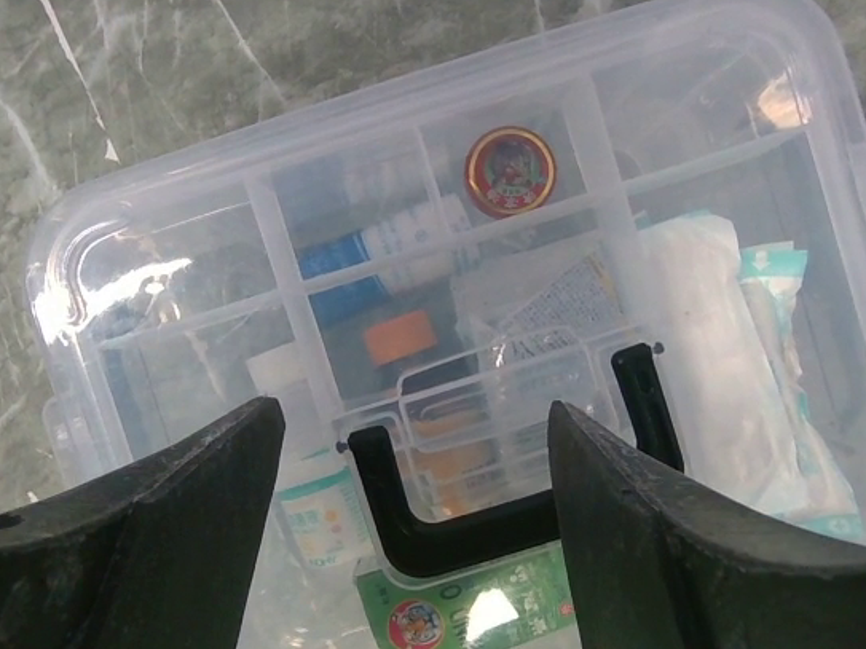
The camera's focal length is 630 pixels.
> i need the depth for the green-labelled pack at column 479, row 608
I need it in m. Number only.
0.163
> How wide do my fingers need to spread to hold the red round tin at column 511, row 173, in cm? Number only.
2.4
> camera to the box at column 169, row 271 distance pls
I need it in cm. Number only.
15.7
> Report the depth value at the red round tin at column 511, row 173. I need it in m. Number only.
0.167
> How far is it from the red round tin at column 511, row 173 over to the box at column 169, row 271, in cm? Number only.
9.2
